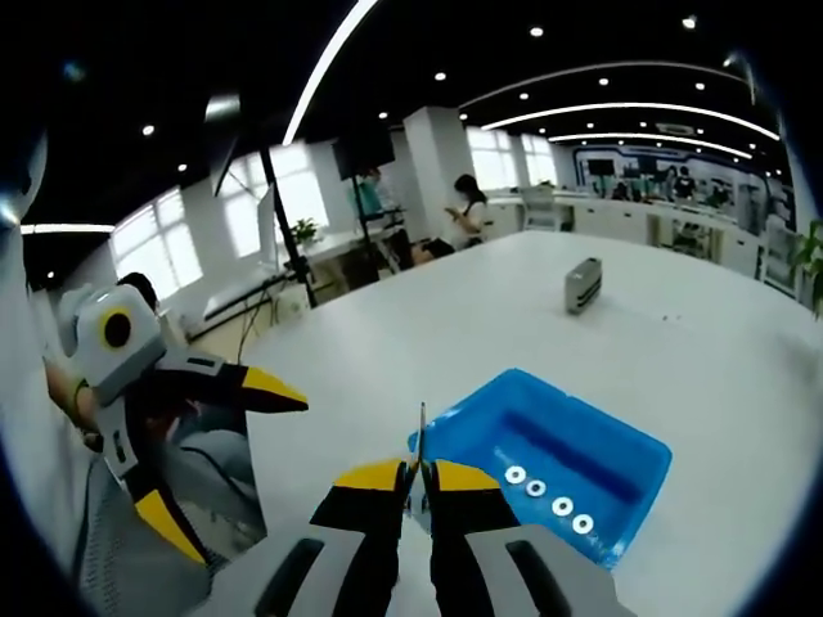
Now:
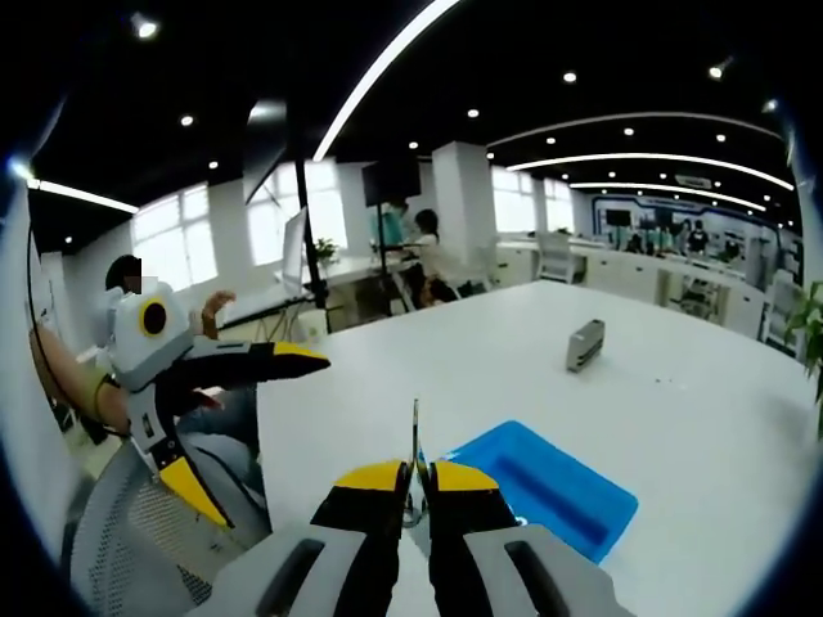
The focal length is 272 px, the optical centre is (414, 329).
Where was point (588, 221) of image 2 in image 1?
[571, 173]
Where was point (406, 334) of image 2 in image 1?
[394, 296]
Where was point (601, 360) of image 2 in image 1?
[601, 301]
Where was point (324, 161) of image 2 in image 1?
[294, 144]
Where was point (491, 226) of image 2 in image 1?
[472, 186]
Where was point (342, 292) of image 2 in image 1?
[328, 268]
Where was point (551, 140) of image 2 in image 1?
[524, 96]
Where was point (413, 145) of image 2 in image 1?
[383, 116]
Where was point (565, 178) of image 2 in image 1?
[542, 132]
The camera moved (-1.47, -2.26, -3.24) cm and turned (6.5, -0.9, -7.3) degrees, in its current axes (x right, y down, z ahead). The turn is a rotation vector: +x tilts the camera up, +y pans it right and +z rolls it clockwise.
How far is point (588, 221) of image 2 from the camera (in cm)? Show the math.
Match in image 1: (571, 173)
Lens distortion: too large to triangulate
Depth by eye ≈ 575.5 cm
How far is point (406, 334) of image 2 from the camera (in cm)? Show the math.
Match in image 1: (394, 296)
Lens distortion: small
With the camera's turn undone = (394, 296) rotated by (-6.5, 0.9, 7.3) degrees = (401, 325)
Parallax in y = 325 − 334 = -9 px, too small to triangulate
Depth by eye ≈ 66.9 cm
